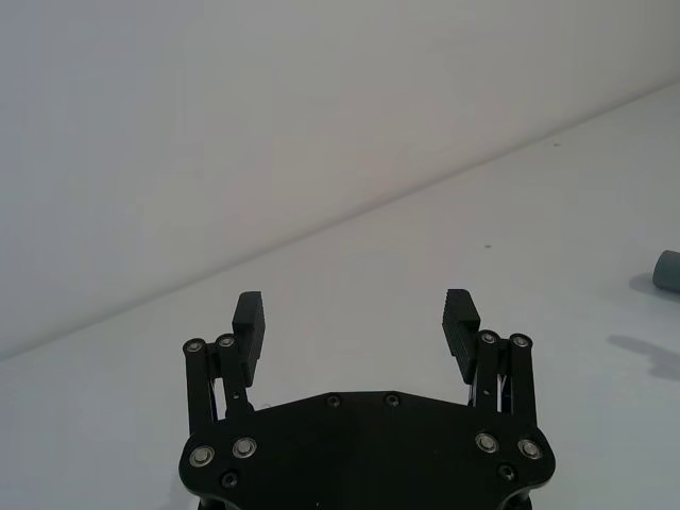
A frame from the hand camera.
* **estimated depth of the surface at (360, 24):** 427mm
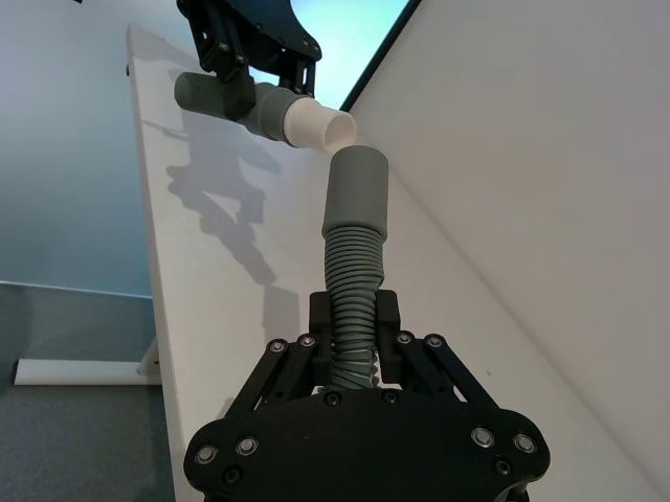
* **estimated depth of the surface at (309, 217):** 530mm
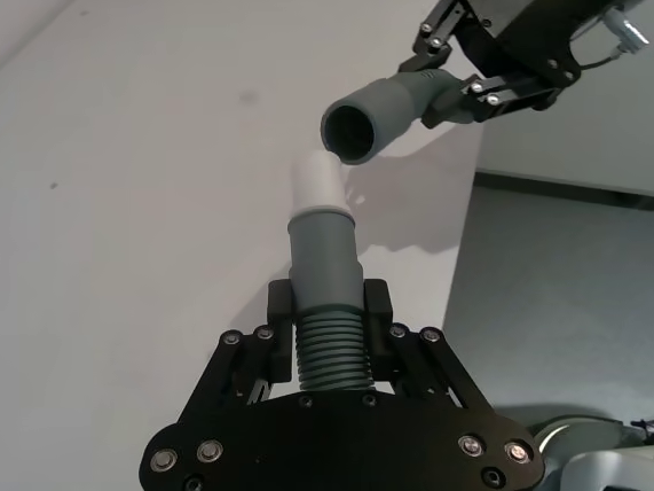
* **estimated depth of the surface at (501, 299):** 1055mm
